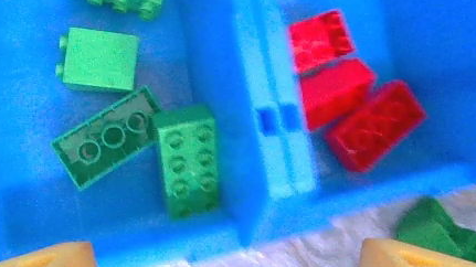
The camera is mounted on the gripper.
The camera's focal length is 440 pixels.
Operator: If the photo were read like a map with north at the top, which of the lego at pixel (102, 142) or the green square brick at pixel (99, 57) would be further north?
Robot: the green square brick
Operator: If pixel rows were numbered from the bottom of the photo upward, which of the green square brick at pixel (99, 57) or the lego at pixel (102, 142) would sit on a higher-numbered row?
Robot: the green square brick
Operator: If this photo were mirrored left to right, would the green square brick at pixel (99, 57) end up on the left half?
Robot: no
